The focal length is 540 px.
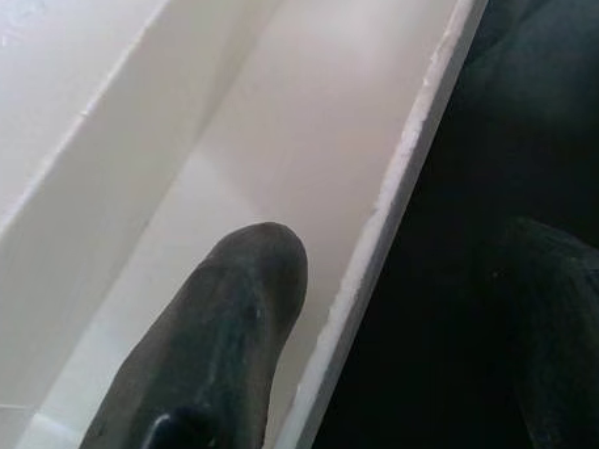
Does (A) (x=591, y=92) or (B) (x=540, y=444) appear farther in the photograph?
(A) (x=591, y=92)

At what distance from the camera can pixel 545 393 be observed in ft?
0.219

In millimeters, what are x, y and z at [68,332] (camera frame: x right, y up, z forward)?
(-51, -24, 124)

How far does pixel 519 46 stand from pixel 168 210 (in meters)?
0.102

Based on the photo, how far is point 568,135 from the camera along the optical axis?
12.1cm

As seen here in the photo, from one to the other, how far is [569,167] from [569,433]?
7.3 cm

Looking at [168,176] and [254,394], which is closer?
[254,394]

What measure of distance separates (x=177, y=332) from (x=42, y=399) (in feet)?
0.249

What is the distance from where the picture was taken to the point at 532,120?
4.88 inches

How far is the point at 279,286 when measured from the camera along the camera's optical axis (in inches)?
3.07

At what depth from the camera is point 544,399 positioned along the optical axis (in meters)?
0.067

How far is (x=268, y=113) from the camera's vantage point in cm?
15.3

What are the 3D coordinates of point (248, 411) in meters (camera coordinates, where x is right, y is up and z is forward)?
(-0.006, -0.022, 0.064)

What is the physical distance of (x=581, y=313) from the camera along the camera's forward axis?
63 mm

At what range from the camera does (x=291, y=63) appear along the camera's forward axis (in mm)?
161

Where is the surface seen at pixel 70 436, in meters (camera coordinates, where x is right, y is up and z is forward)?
(-0.048, -0.045, 0.118)

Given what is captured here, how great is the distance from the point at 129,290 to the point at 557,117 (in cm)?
11.1

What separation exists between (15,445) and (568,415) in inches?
4.46

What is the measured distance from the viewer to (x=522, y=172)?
11.9 cm

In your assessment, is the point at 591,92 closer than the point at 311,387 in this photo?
No

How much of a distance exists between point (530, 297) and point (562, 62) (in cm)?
8.7
